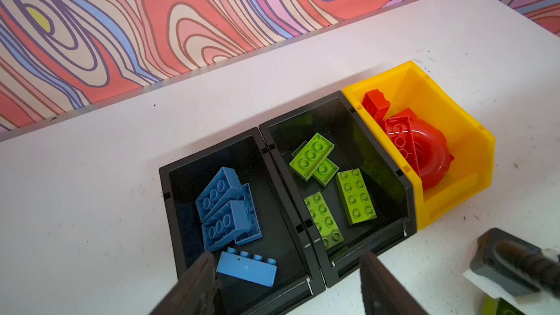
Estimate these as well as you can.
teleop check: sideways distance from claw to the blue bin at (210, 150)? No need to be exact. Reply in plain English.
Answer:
The off-center distance of the blue bin at (210, 150) from the gripper centerline is 0.09m left.
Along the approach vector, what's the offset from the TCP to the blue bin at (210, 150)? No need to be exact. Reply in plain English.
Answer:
In the pointing direction, the distance still to close between the jaws and the blue bin at (210, 150) is 0.16m.
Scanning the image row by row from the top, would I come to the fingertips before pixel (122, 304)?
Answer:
Yes.
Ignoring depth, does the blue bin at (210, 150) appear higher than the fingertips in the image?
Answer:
Yes.
